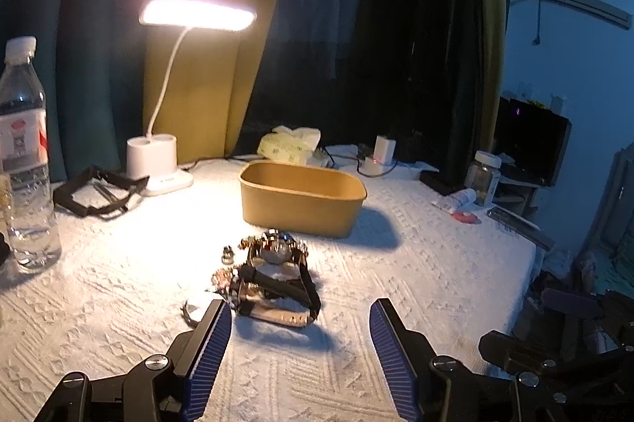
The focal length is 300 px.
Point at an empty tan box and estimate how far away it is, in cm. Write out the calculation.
Position in the image: (301, 197)
Edges: (240, 189), (361, 208)
Apparent size = sqrt((361 - 240)**2 + (208 - 189)**2) = 122 px
Physical size ~ 14.7 cm
Distance from the camera = focal length * physical size / apparent size = 300 * 14.7 / 122 = 36.1 cm
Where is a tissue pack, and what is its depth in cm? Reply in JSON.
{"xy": [289, 144], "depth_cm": 56.5}
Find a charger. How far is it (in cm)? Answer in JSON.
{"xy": [382, 154], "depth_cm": 63.9}
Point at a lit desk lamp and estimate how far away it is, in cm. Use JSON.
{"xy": [159, 169], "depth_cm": 44.7}
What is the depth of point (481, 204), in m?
0.58
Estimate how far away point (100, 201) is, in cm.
37.1
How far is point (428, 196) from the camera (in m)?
0.58
